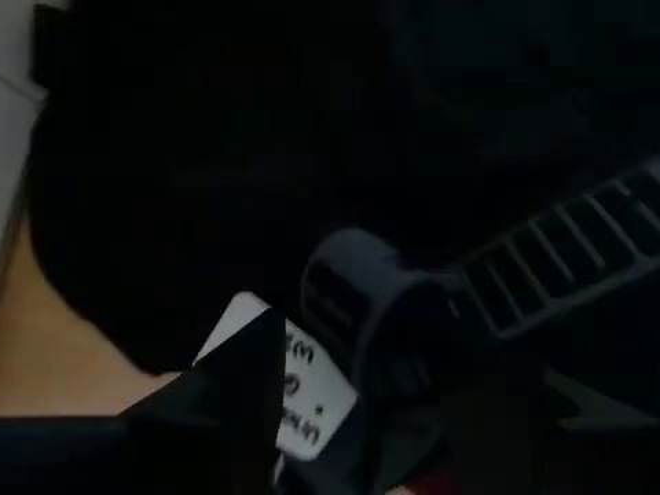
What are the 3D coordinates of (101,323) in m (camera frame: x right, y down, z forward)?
(-0.092, 0.031, 0.175)

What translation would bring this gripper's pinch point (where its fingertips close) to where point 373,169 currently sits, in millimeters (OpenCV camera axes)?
(11, -49, 63)

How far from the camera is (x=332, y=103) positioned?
7.00 inches

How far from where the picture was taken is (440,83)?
17.1cm

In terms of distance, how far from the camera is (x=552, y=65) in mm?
167

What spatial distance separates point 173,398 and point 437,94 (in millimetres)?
148

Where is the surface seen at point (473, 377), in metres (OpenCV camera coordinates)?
(0.025, 0.023, 0.080)

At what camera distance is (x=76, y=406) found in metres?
0.17

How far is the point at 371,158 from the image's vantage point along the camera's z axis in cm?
17.3

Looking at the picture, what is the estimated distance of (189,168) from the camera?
0.18 metres

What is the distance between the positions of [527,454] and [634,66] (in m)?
0.16

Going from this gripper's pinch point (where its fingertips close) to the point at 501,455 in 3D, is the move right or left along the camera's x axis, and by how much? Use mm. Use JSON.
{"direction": "right", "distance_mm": 21}

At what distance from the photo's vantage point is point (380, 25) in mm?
178

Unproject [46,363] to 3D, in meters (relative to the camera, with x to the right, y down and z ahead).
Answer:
(-0.115, 0.047, 0.174)

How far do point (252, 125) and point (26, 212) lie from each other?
10.5 cm

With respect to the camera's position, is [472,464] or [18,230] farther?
[18,230]

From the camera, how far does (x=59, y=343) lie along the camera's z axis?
175 millimetres

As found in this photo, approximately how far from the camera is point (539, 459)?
0.203ft

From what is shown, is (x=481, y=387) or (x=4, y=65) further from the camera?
(x=4, y=65)

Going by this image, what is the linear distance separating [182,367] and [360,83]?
131 mm

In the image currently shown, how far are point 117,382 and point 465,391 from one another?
142 mm

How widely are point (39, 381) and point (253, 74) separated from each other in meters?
0.15

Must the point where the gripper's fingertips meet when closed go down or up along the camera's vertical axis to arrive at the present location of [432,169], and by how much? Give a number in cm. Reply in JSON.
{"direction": "up", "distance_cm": 4.8}

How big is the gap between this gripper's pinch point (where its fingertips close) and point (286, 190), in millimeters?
81

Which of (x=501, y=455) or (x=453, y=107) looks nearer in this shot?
(x=501, y=455)
